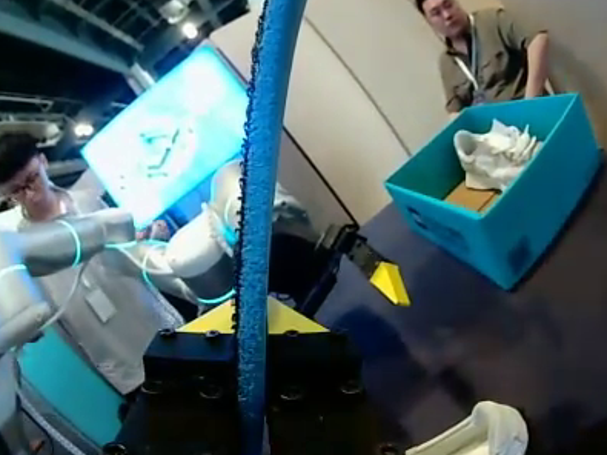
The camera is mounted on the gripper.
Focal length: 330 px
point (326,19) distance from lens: 74 in
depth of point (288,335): 3 in
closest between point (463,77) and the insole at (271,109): the insole at (271,109)
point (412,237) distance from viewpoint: 28 in
